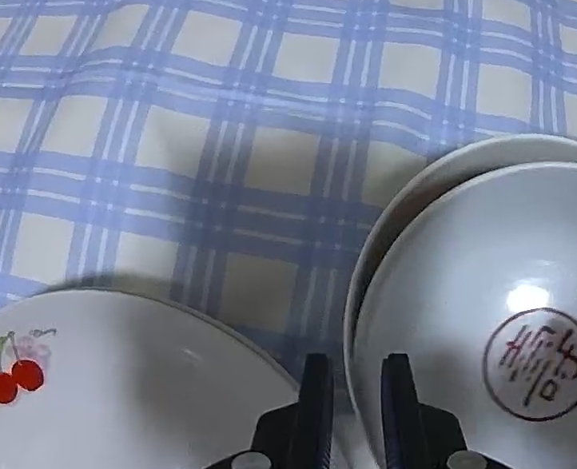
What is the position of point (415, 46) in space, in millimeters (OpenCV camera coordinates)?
(61, -93, 225)

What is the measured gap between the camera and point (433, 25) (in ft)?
0.752

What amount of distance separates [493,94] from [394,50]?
0.174 ft

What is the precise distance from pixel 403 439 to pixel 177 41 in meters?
0.207

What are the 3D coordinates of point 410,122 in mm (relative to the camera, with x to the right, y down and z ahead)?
(54, -51, 213)

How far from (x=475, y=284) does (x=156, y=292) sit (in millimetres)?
124

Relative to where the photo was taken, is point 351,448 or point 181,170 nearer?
point 351,448

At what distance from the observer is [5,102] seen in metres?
0.223

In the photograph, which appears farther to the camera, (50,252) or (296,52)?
(296,52)

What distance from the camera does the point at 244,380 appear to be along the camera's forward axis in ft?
0.521

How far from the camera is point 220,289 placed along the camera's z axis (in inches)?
7.74

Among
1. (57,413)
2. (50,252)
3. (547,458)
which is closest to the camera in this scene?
(547,458)

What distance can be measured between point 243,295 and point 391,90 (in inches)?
4.48

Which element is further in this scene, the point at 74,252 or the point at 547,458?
the point at 74,252

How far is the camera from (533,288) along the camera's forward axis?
0.145 meters

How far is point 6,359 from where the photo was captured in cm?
16.9

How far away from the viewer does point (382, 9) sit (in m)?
0.235

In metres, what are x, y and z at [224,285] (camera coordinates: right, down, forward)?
(-0.026, 0.020, 0.197)

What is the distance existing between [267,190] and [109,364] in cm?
9.5

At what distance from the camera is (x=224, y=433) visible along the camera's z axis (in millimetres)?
168

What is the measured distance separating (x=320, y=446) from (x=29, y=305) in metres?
0.127

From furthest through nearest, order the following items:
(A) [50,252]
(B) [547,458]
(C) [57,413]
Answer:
(A) [50,252]
(C) [57,413]
(B) [547,458]

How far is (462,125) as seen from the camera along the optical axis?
0.213m
